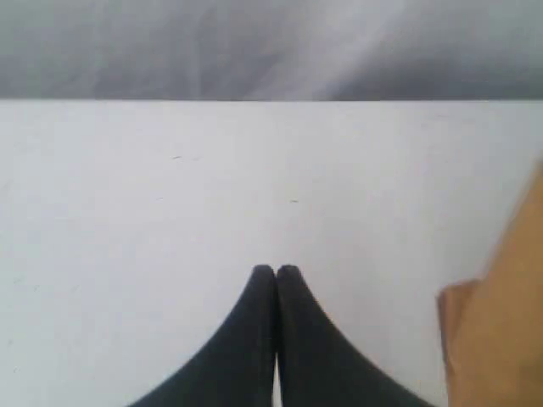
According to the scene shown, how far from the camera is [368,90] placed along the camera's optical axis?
0.63 meters

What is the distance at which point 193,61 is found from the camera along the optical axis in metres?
0.56

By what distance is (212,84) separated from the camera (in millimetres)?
593

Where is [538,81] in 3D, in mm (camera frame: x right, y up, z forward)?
(428, 164, 674)

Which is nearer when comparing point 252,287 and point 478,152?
point 252,287

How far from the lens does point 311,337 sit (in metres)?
0.08

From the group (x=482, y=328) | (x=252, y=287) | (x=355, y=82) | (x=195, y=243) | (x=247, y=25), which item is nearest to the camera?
(x=252, y=287)

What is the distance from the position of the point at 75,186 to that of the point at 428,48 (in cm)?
48.2

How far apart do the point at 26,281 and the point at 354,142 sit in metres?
0.38

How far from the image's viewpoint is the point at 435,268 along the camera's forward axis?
0.45 meters

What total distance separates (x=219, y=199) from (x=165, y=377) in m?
0.17

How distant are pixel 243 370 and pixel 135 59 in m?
0.54

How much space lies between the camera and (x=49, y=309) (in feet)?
1.17

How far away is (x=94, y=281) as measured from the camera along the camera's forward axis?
375mm

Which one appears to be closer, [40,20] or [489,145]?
[40,20]

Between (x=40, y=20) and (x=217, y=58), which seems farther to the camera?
(x=217, y=58)

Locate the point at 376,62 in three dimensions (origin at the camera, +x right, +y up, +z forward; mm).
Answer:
(148, 172, 589)

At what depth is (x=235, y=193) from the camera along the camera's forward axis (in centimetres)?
44.8

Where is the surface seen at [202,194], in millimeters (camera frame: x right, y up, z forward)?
(-72, -11, 439)

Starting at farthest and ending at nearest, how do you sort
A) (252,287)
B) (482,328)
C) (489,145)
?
(489,145), (482,328), (252,287)

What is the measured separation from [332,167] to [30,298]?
329 mm

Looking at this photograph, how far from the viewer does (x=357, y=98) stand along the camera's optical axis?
635 millimetres

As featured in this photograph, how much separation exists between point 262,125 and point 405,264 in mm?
225
